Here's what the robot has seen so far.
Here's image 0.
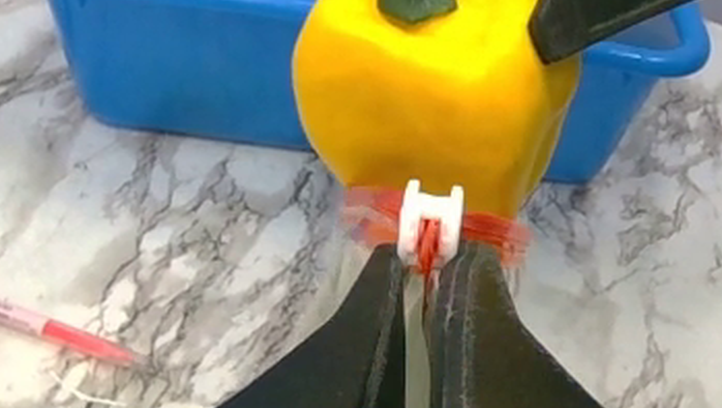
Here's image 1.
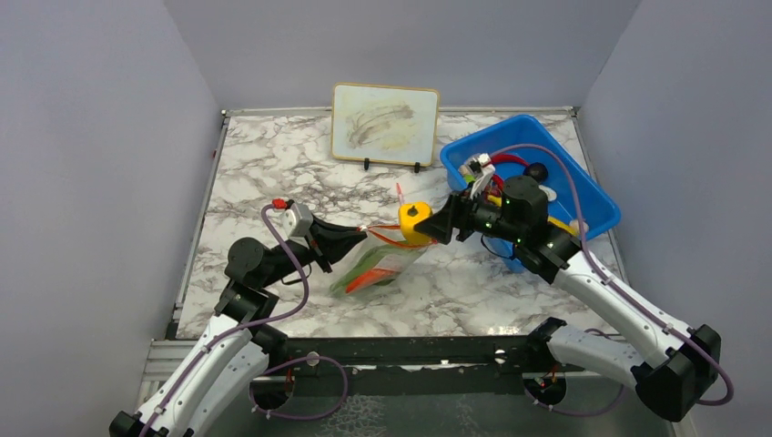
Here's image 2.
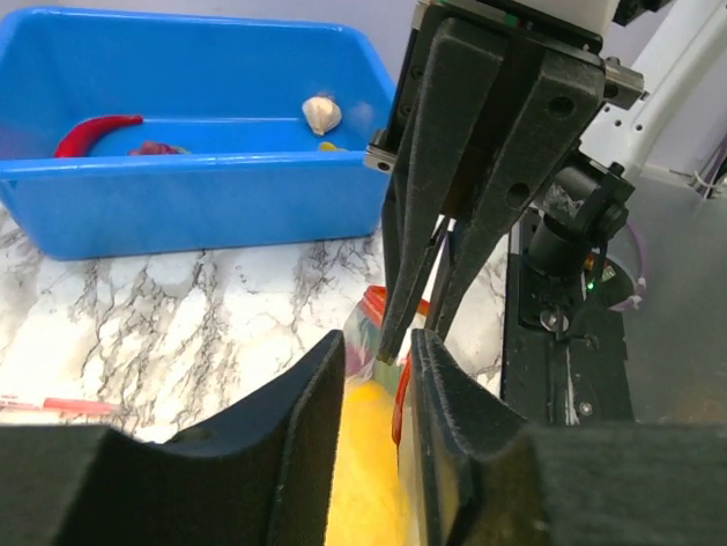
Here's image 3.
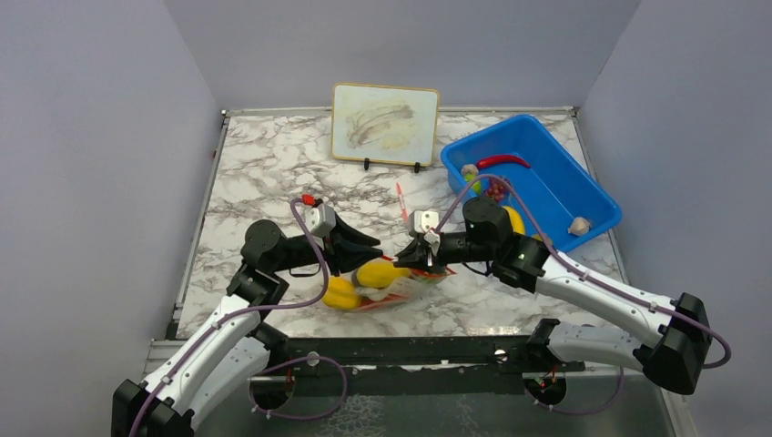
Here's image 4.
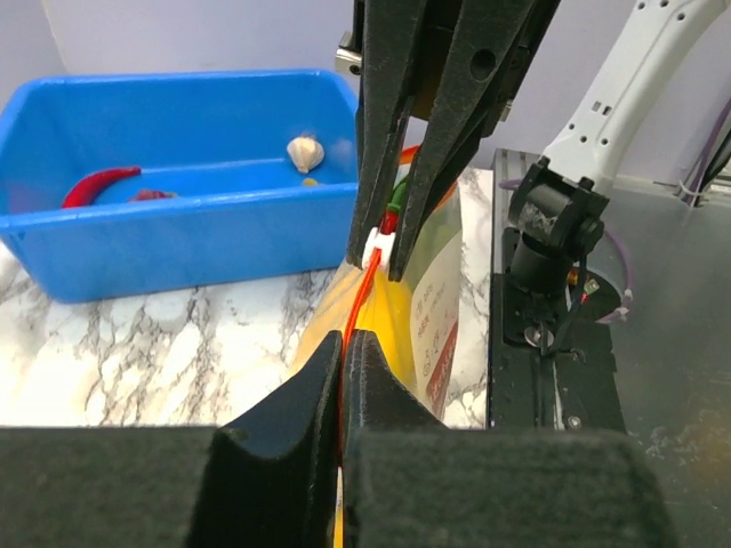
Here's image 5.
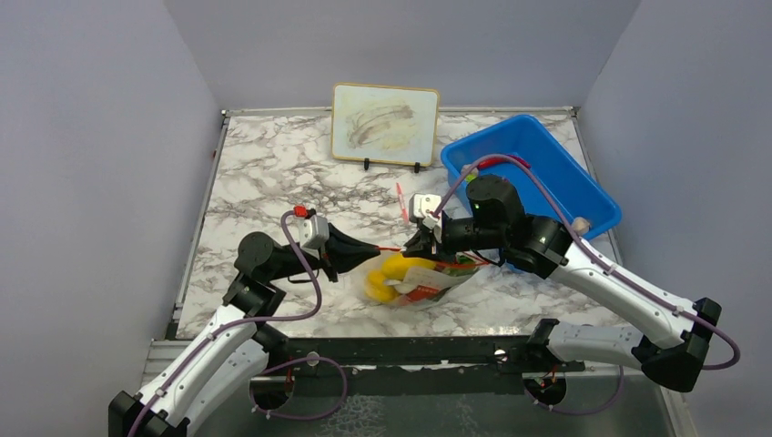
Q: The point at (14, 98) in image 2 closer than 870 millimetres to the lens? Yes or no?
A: yes
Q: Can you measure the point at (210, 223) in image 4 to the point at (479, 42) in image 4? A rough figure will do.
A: 357 millimetres
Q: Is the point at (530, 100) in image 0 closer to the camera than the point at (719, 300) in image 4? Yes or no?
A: yes
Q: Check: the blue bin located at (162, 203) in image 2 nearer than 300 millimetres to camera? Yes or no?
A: no
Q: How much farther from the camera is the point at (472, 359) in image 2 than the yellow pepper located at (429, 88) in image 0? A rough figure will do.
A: 244 millimetres
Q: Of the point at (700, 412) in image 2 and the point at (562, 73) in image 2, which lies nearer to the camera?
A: the point at (562, 73) in image 2
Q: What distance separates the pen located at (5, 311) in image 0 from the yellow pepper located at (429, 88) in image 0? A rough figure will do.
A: 313 millimetres
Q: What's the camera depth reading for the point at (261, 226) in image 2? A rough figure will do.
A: 504 millimetres
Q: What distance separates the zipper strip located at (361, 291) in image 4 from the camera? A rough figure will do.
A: 167 millimetres
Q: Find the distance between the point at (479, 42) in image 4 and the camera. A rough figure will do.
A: 150 millimetres
